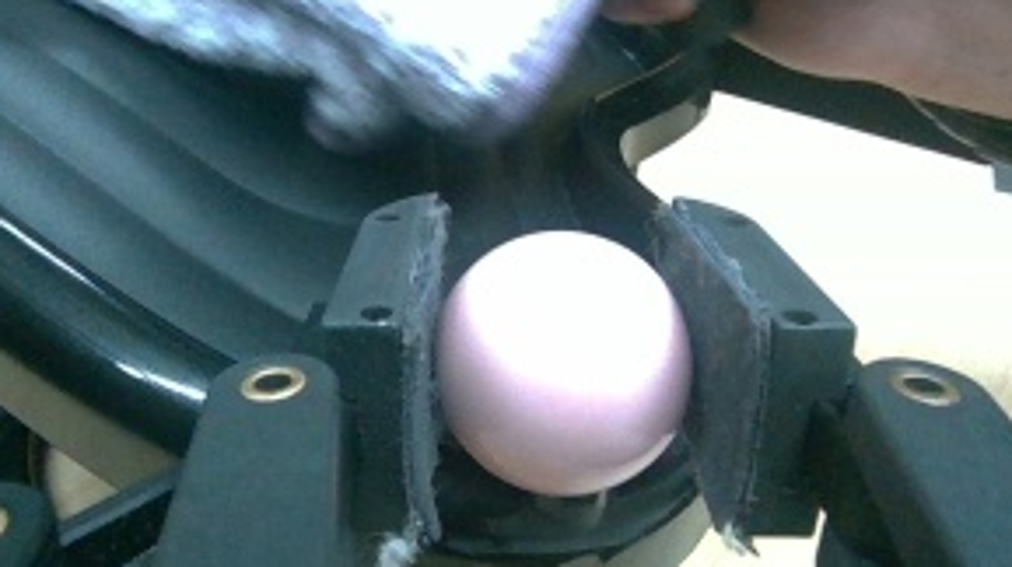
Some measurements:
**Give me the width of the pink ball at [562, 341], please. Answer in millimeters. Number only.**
30

